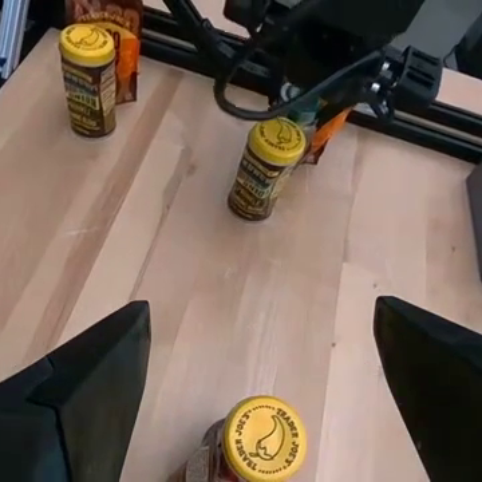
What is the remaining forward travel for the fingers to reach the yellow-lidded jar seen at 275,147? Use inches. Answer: 10.9 inches
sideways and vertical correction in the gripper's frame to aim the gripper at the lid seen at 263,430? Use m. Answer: right by 0.016 meters, down by 0.136 meters
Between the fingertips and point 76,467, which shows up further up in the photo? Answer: the fingertips
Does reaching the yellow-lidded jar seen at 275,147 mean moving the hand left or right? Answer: right
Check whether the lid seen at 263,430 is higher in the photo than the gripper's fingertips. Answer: no
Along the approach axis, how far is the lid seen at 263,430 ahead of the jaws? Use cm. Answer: 10.2 centimeters
